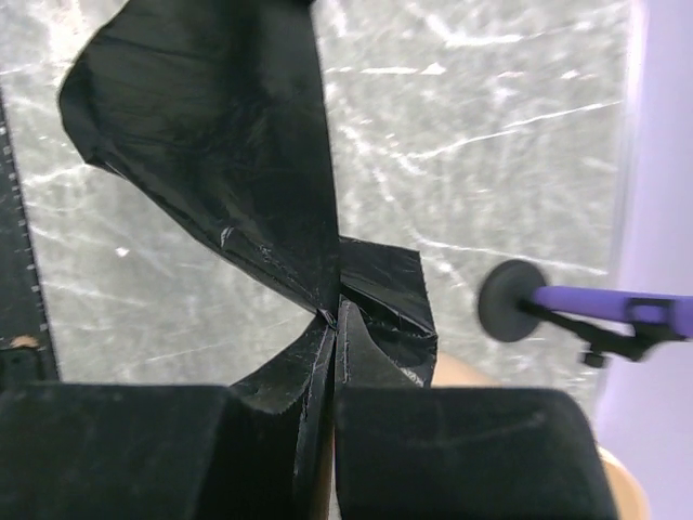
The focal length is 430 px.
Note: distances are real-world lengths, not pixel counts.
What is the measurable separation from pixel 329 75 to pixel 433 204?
189 mm

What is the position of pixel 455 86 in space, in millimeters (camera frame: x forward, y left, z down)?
(494, -117, -200)

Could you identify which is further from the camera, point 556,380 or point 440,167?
point 556,380

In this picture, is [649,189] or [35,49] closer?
[35,49]

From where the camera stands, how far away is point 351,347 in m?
0.099

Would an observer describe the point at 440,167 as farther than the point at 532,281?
No

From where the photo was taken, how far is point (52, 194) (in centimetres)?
38.7

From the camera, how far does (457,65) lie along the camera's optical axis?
490 mm

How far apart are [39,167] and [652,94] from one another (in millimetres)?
739

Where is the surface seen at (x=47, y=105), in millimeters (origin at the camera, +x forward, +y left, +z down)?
(373, 272, -135)

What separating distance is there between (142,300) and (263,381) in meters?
0.404

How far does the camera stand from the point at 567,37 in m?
0.531

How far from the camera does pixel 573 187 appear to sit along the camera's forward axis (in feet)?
1.901

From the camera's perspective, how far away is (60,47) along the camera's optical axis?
14.49 inches

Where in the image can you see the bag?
(217, 141)

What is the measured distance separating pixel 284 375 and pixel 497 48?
53.2 cm

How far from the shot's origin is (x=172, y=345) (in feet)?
1.472

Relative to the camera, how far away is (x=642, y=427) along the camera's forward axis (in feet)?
2.057
